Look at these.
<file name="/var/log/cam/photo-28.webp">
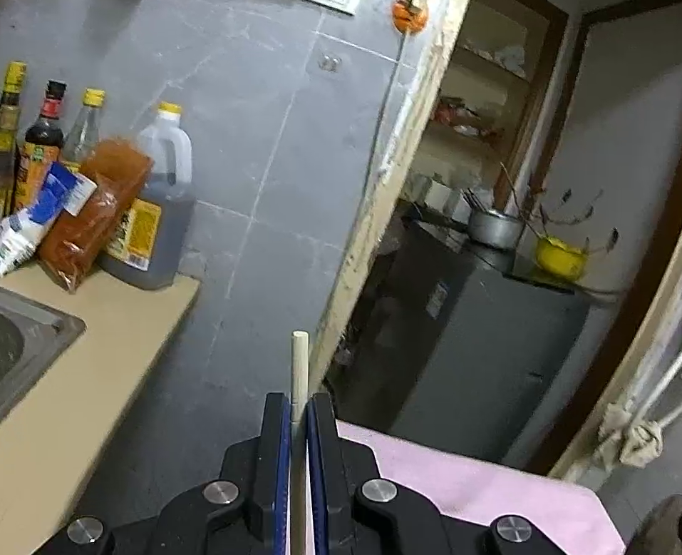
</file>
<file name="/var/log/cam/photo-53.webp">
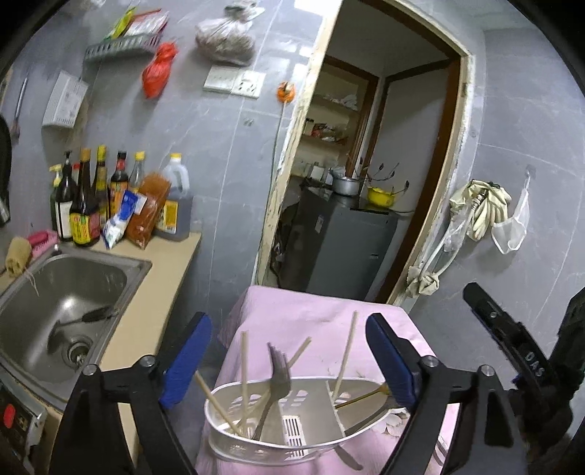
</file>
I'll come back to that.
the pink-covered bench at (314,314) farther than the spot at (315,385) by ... 0.28 m
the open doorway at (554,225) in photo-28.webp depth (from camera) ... 1.59 m
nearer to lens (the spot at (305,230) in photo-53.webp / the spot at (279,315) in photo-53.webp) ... The spot at (279,315) in photo-53.webp
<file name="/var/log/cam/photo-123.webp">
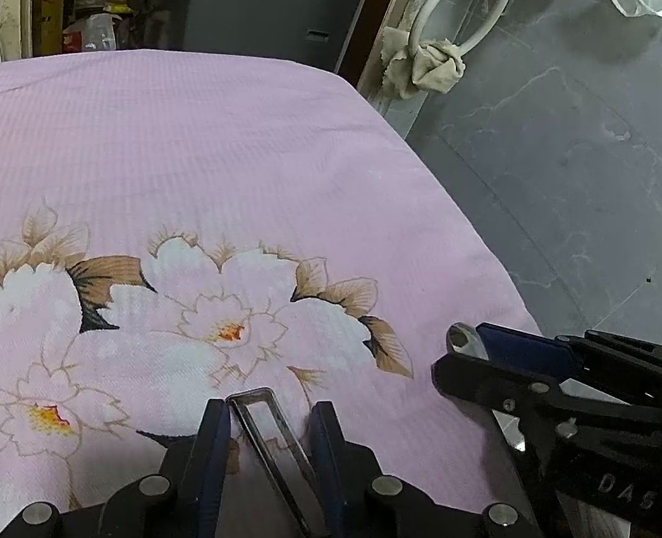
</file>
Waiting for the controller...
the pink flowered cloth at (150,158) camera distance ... 0.18 m
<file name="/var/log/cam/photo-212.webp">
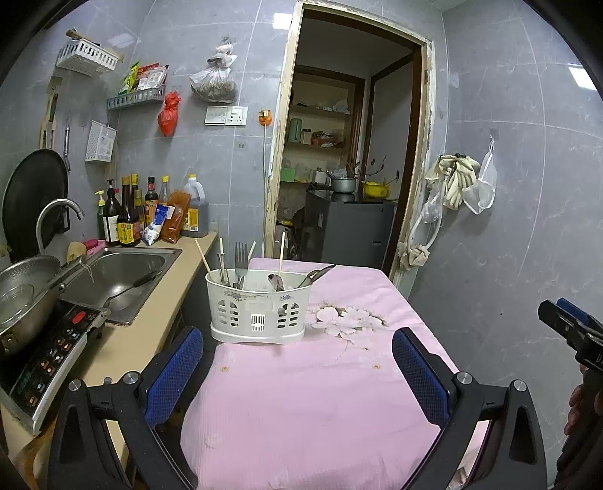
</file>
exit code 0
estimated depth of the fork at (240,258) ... 0.41 m
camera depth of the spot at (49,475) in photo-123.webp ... 0.08 m
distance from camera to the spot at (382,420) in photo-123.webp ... 0.13 m
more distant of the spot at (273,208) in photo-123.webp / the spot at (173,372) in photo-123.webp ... The spot at (273,208) in photo-123.webp
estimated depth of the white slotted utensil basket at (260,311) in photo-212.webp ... 0.38 m
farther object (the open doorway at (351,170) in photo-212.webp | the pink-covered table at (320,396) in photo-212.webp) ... The open doorway
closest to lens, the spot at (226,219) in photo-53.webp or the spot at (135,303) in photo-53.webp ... The spot at (135,303) in photo-53.webp
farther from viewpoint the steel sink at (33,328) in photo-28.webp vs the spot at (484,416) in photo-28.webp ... The spot at (484,416) in photo-28.webp
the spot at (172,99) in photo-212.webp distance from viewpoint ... 0.65 m
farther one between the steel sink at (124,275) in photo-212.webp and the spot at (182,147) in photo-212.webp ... The spot at (182,147) in photo-212.webp
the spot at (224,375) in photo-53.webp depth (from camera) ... 0.33 m
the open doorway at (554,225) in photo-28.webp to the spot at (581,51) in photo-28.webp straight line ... 0.84 m
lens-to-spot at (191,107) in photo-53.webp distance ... 0.51 m
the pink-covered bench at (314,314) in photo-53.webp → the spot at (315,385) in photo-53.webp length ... 0.28 m
